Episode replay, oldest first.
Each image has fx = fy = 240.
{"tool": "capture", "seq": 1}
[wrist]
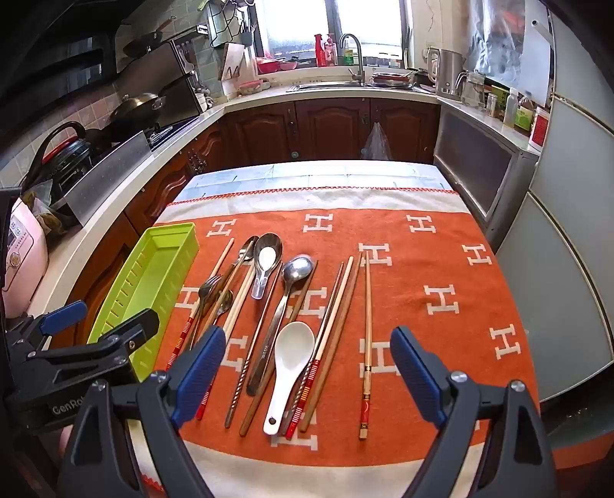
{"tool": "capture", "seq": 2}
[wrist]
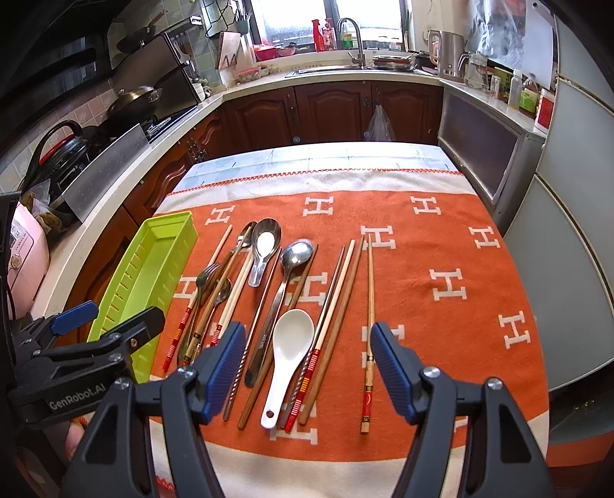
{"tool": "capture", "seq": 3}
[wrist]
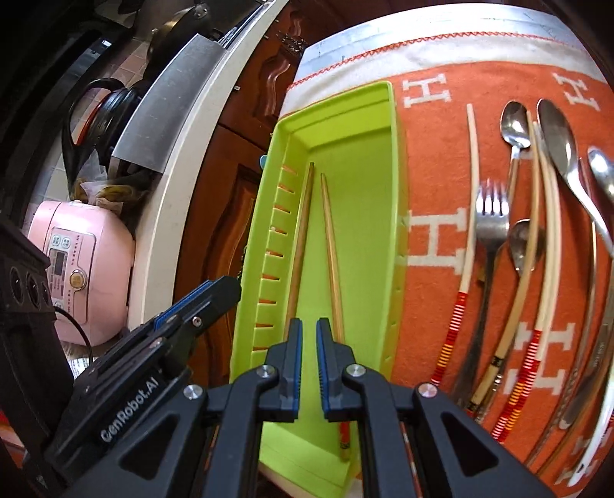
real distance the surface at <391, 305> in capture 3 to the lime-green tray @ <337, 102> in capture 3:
16 centimetres
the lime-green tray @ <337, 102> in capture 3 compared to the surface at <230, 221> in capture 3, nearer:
the lime-green tray @ <337, 102> in capture 3
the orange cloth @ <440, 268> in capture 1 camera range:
30 centimetres
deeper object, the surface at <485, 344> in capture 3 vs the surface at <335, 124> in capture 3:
the surface at <335, 124> in capture 3
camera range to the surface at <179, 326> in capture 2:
26 centimetres
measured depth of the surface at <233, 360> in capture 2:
10 centimetres
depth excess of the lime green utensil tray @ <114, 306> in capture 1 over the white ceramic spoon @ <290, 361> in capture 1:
4 centimetres
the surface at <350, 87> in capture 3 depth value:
21 centimetres
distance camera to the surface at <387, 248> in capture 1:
33 centimetres
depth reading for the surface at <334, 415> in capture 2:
19 centimetres
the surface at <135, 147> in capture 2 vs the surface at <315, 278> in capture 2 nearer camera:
the surface at <315, 278> in capture 2
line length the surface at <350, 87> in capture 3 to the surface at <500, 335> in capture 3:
28 centimetres
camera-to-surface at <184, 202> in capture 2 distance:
44 centimetres
